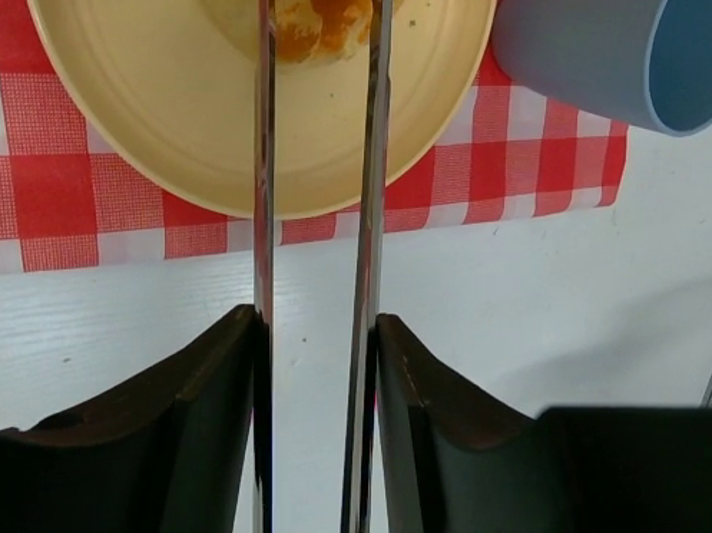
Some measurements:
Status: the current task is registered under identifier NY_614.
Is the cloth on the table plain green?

No, the cloth has a red and white checked pattern.

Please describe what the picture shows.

A gripper with two long metal fingers reaches over a pale yellow plate with orange and yellowish food on it, set on a red and white checked cloth on a white table beside a blue-grey cup.

Please tell me the depth of the plate at <165, 123> as seen from the camera.

0.224 m

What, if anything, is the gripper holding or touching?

Orange and yellowish food

Does the spot at pixel <9, 197> fall at a range of less than 0.44 m from the camera?

yes

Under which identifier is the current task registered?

NY_614

